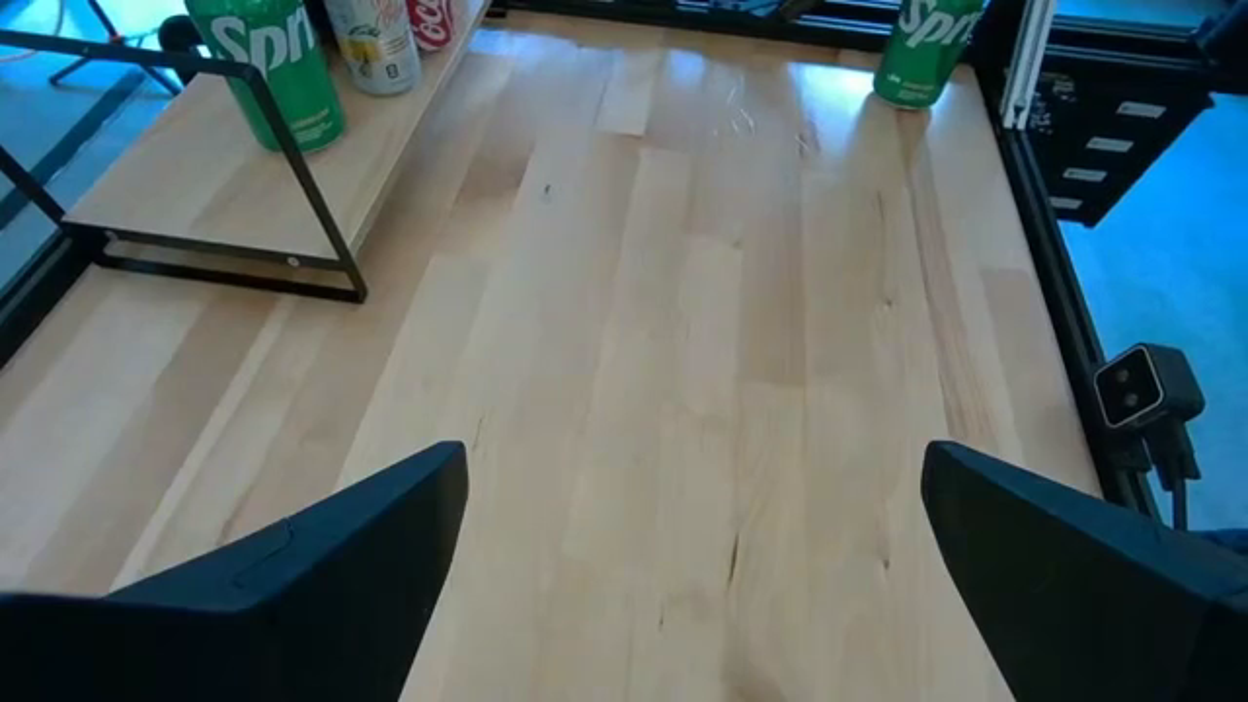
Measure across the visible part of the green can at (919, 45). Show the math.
Actual size ≈ 6.2 cm
Edges: (892, 35), (956, 59)
Size in the image = √((956 - 892)² + (59 - 35)²) = 68 px
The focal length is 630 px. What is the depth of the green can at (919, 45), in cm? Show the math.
Distance from the camera = focal length × actual size / size in the image = 630 × 6.2 / 68 = 57.4 cm
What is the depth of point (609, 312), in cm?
45.7
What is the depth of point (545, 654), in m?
0.330
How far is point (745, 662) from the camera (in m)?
0.333
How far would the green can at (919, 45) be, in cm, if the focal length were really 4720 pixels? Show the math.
Distance from the camera = focal length × actual size / size in the image = 4720 × 6.2 / 68 = 430.4 cm
